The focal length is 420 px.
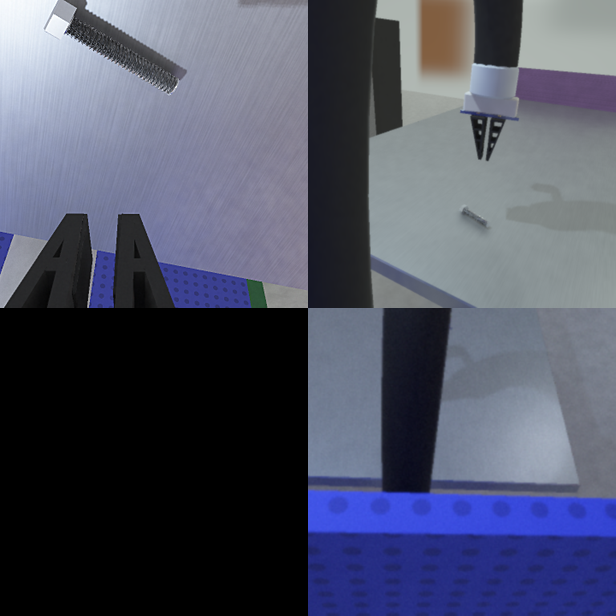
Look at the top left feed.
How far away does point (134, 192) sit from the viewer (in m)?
0.270

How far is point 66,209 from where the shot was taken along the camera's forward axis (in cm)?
28.2

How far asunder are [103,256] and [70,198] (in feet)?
1.543

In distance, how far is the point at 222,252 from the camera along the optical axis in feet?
1.011

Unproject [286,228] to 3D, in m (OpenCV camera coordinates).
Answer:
(0.089, 0.051, 0.290)

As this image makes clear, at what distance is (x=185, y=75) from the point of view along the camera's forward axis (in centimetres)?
21.5

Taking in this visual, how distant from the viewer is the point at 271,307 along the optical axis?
1711 mm

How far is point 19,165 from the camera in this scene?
25.7cm

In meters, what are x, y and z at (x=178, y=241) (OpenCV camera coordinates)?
(0.017, 0.063, 0.302)

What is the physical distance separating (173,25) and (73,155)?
0.099m

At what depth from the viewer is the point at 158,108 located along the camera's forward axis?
228 millimetres

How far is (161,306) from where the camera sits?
0.255ft

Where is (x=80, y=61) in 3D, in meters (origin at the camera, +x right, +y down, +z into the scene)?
(-0.037, -0.047, 0.210)

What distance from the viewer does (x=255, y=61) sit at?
0.209m
